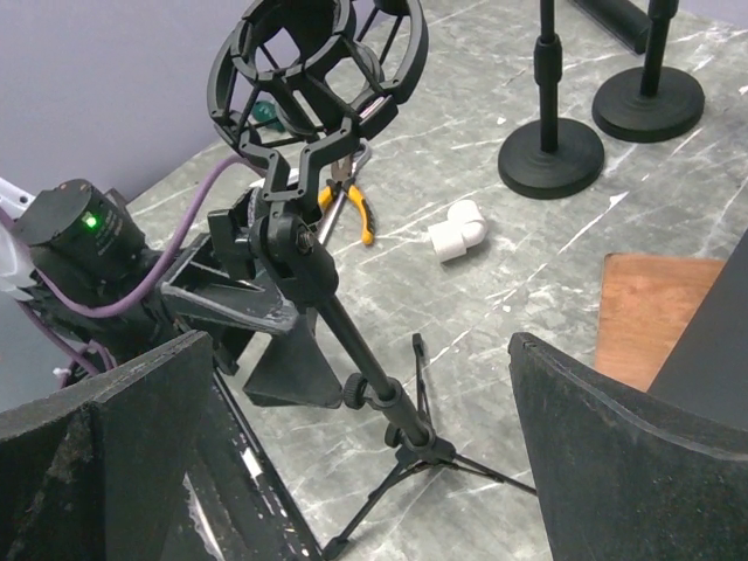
1. Is the horizontal gap from the wooden board at pixel [655, 286] to the right edge bigger than half the image width?
no
2. If this picture were projected onto a translucent screen, which side would the wooden board at pixel [655, 286] be on for someone watching from behind it: left or right?
left
